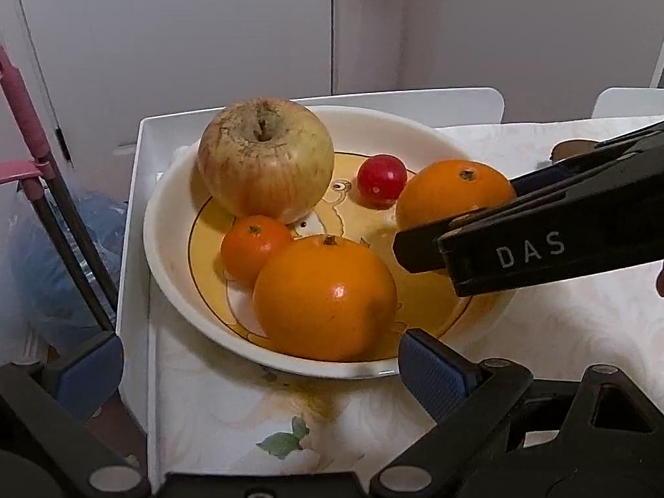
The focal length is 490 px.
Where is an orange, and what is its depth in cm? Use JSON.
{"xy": [324, 300], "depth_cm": 18.6}
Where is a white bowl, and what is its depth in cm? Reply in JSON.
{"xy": [357, 130], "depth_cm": 32.2}
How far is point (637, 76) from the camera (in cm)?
44.9
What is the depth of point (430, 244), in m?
0.183
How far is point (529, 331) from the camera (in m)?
0.226
